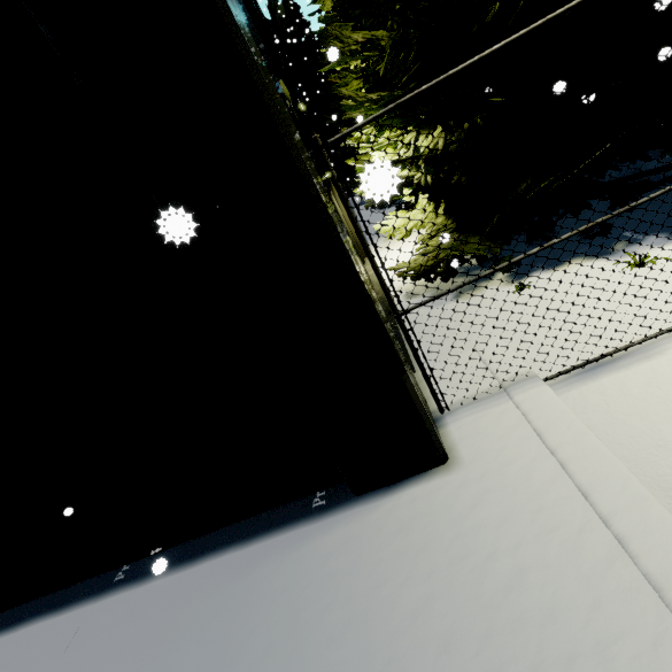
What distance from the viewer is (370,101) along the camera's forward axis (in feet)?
22.7

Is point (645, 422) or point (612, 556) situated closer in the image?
point (612, 556)

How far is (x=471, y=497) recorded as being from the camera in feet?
9.78

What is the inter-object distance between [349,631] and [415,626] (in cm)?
49

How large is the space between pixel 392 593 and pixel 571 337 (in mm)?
3389

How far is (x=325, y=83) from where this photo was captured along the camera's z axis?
1240 inches

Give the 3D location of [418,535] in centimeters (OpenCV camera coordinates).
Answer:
(67, 161, 294)

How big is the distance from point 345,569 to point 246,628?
3.00 ft

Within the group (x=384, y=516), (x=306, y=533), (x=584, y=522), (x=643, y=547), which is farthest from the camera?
(x=306, y=533)

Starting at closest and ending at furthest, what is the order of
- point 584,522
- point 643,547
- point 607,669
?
point 607,669 → point 643,547 → point 584,522

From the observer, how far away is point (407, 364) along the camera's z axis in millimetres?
3596

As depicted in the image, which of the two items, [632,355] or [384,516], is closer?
[384,516]

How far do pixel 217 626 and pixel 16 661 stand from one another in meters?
2.64

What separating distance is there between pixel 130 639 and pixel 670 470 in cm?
474

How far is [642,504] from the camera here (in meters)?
2.34

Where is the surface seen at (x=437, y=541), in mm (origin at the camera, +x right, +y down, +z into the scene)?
(782, 1589, 2821)

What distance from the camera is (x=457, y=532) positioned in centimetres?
281

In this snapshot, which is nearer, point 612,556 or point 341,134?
point 612,556

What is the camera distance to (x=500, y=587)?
2366mm

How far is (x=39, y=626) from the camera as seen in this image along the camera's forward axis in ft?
13.6

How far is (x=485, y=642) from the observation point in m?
2.18

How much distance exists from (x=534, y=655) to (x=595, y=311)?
12.4ft

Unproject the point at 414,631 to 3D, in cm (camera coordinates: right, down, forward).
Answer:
(51, 193, 238)
